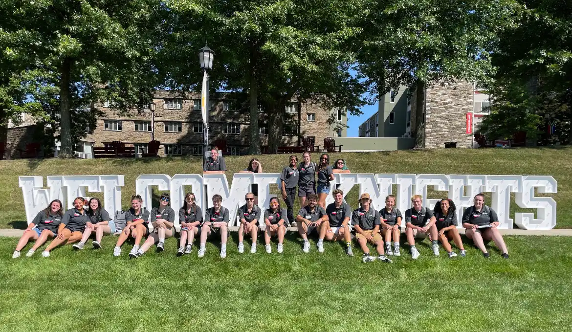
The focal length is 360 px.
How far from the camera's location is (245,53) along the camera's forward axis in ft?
54.0

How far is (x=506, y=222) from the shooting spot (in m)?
8.55

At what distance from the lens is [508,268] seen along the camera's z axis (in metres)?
6.45

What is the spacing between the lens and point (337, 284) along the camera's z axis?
5965 millimetres

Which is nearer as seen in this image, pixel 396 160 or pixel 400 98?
pixel 396 160

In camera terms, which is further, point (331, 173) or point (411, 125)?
point (411, 125)

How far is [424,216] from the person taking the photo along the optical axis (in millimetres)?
7281

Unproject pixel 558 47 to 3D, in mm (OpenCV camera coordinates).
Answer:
(12254, -5319, 16375)

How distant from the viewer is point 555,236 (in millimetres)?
7949

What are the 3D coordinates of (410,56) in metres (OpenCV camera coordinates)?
(6.13, -5.39, 17.94)

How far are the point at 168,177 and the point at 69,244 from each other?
7.87 ft

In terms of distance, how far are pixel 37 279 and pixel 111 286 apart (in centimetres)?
141

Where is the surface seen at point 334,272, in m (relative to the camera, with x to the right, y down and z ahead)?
(0.85, 1.87, 6.38)

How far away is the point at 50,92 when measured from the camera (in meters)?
17.3

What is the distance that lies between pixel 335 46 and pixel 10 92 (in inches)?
589

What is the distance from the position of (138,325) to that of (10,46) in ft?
52.2

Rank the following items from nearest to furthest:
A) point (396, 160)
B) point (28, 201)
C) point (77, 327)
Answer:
point (77, 327)
point (28, 201)
point (396, 160)

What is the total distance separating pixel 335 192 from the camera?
7.38 meters

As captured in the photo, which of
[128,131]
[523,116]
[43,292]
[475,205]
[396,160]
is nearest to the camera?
[43,292]

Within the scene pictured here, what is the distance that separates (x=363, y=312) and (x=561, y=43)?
1814 cm

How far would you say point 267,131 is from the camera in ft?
135

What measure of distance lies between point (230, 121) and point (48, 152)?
65.4 feet

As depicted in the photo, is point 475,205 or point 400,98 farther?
point 400,98
